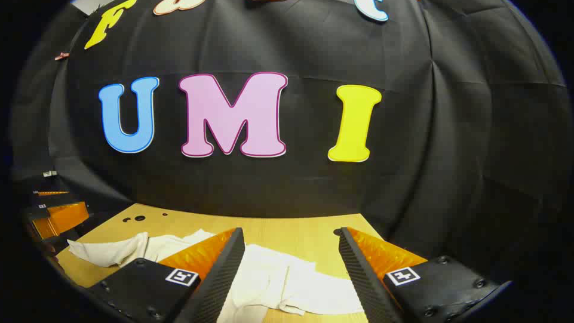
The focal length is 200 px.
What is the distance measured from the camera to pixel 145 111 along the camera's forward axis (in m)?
0.53

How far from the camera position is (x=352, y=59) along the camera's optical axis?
0.57m

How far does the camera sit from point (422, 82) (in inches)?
23.38

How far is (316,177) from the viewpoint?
71.8 centimetres

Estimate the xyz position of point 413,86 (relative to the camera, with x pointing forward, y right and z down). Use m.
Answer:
(0.611, 0.530, -0.343)

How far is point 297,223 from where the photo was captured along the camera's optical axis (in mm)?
739

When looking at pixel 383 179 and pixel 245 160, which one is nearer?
pixel 245 160

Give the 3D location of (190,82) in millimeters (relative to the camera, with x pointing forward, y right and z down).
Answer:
(527, -323, -289)

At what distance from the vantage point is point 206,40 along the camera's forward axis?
488mm

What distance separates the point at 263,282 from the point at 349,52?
852mm

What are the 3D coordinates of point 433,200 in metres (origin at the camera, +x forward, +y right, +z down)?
(0.609, 0.605, 0.200)

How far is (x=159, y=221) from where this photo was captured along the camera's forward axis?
25.02 inches

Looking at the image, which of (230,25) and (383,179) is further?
(383,179)

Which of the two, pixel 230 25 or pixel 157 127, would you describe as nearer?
pixel 230 25

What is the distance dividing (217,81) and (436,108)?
0.87m

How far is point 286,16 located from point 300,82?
0.29 m

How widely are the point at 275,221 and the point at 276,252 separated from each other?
0.23 m

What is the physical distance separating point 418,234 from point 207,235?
2.812 ft

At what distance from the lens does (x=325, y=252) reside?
0.55 meters

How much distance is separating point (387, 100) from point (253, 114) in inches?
19.99

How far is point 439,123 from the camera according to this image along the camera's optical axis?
599 mm
